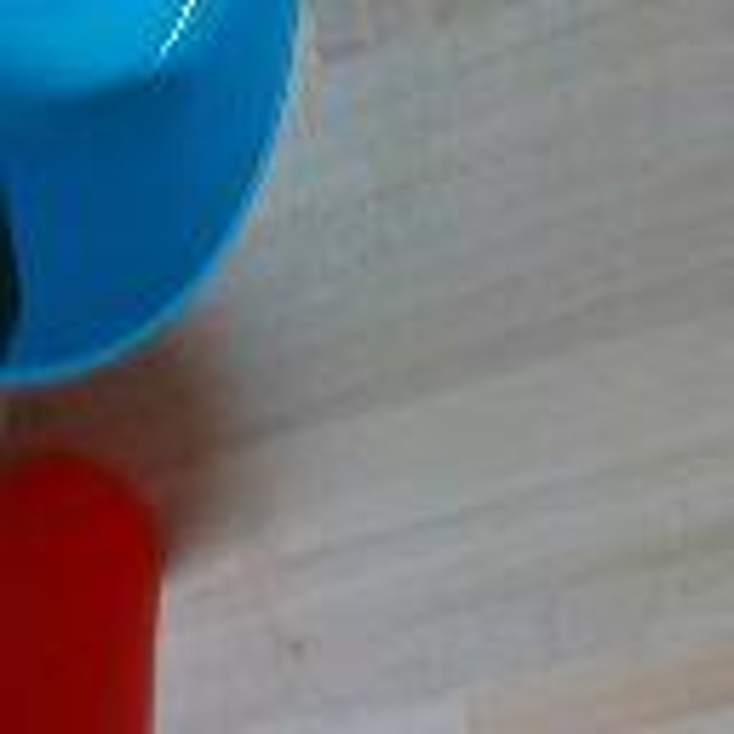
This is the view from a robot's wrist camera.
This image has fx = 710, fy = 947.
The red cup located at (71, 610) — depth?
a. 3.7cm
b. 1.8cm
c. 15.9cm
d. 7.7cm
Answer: c
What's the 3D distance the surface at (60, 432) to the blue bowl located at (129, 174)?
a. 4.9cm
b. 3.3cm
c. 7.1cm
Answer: c
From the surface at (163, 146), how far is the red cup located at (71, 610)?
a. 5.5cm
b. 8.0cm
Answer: b
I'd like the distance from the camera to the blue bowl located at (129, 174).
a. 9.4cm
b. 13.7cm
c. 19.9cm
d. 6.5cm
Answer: b
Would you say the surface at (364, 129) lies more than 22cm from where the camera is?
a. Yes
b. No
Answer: b
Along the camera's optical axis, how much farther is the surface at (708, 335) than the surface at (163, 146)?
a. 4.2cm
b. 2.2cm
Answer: a
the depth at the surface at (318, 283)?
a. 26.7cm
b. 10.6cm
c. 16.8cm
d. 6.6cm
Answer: c
